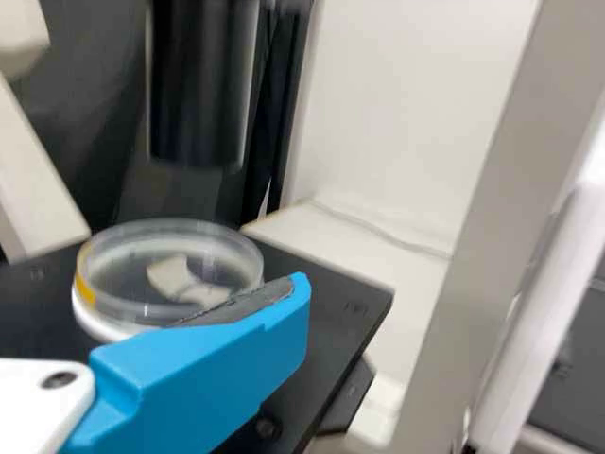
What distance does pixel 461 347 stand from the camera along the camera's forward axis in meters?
0.163

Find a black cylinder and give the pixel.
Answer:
(200,81)

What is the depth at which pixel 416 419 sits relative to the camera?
183 mm

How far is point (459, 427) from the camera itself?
17.4cm

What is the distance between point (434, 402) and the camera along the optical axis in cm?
17.6
